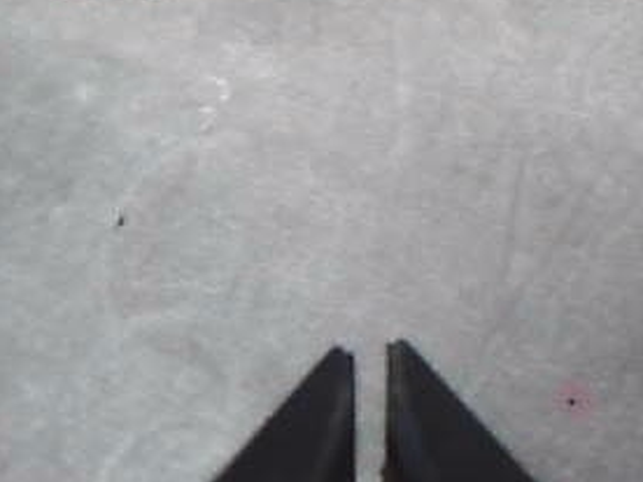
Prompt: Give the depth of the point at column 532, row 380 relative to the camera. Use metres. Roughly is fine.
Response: Roughly 0.31 m.

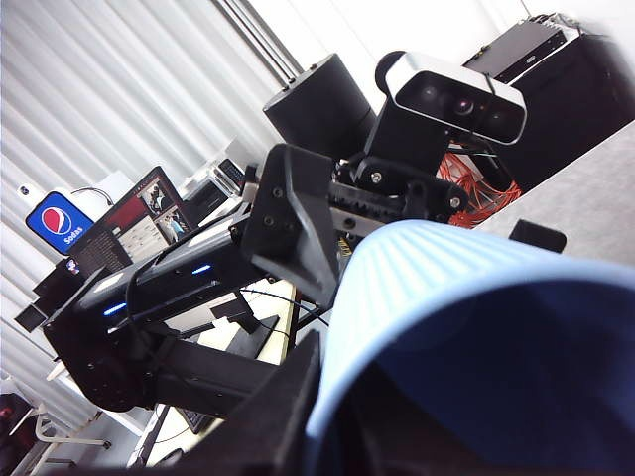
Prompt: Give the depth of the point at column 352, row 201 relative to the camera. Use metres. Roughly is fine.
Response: Roughly 0.24 m.

